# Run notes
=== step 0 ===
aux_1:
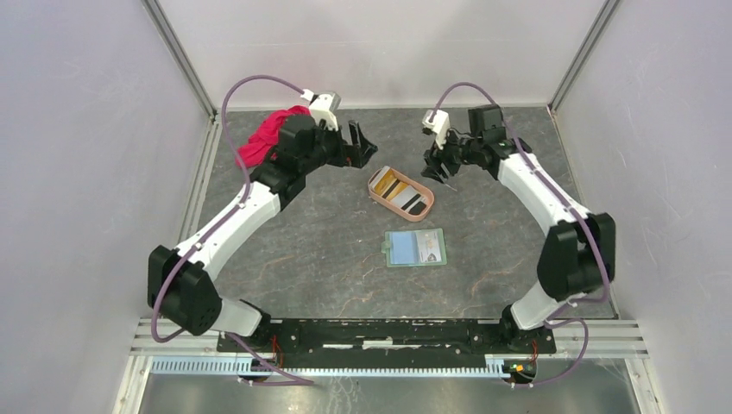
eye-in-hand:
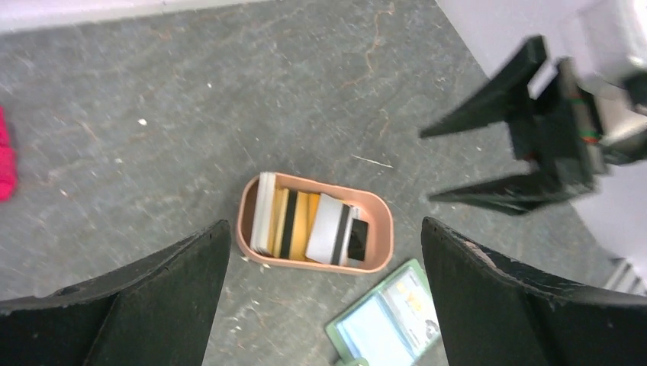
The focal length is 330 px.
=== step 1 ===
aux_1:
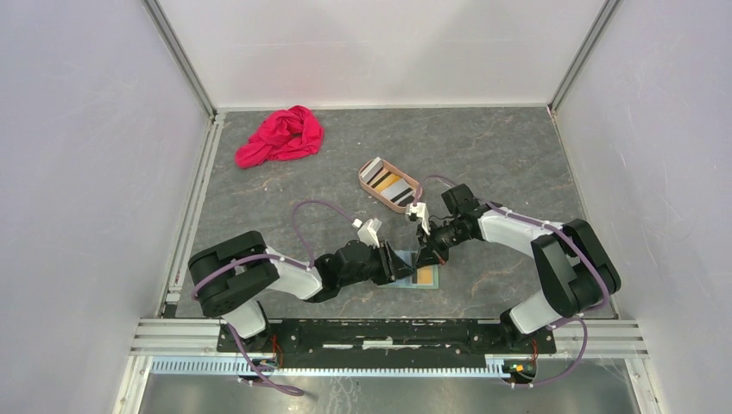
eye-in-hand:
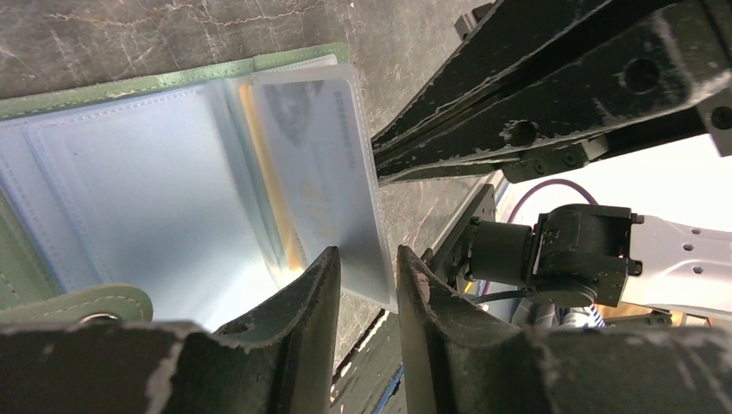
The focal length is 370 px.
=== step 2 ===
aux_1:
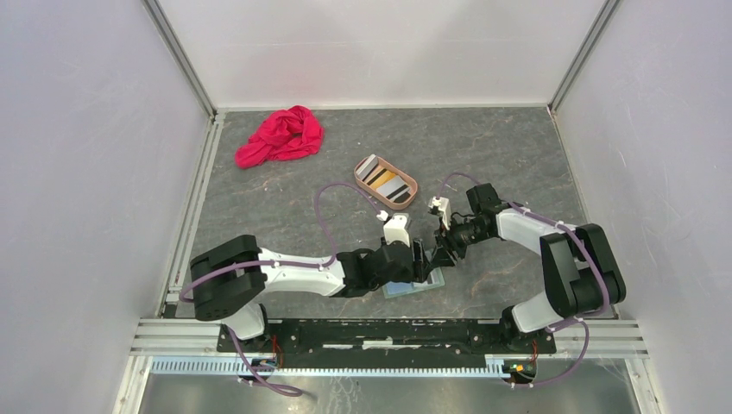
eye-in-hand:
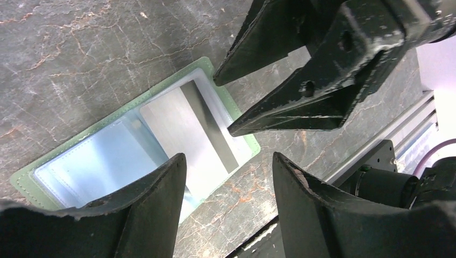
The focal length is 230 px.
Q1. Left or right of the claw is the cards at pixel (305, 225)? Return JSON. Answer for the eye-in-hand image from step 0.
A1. {"result": "left"}

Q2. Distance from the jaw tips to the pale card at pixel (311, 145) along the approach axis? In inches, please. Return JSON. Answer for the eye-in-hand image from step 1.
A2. {"result_in": 0.7}

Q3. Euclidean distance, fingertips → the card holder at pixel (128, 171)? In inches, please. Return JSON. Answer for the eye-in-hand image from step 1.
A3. {"result_in": 3.4}

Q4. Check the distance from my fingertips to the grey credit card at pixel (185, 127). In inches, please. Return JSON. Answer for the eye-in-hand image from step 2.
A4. {"result_in": 2.1}

